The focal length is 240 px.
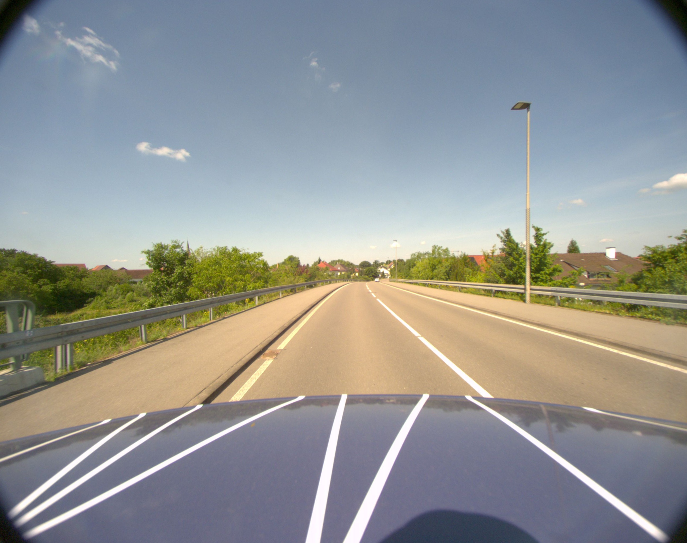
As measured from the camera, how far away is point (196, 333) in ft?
21.9

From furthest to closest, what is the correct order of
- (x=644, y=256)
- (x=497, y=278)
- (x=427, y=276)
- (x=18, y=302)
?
(x=18, y=302)
(x=427, y=276)
(x=497, y=278)
(x=644, y=256)

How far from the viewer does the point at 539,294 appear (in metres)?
9.40

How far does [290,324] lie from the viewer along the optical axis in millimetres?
7690

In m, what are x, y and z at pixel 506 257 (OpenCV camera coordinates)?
(8.77, -0.91, 13.06)

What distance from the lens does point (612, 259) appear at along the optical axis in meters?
30.9

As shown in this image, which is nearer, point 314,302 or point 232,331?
point 232,331

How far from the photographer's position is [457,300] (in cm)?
1267

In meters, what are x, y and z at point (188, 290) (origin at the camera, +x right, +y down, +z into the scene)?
(-9.76, 1.04, 15.03)

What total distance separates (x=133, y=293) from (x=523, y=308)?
92.1m

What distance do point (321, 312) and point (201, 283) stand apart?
790cm

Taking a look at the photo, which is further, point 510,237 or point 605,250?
point 605,250

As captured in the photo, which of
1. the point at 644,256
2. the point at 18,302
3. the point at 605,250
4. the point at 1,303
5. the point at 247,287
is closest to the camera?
the point at 644,256

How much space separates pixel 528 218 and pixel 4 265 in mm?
91897

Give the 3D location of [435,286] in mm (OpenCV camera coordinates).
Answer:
(8418, 1134, 22338)

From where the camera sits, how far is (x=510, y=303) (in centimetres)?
1062

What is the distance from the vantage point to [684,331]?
17.6 ft

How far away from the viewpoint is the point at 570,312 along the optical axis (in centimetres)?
807

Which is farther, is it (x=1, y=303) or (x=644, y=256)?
(x=1, y=303)

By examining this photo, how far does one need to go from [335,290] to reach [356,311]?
12.5 metres

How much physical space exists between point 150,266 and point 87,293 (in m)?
88.4

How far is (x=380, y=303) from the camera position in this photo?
13.1 meters

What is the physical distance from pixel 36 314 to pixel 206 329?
95.7 metres
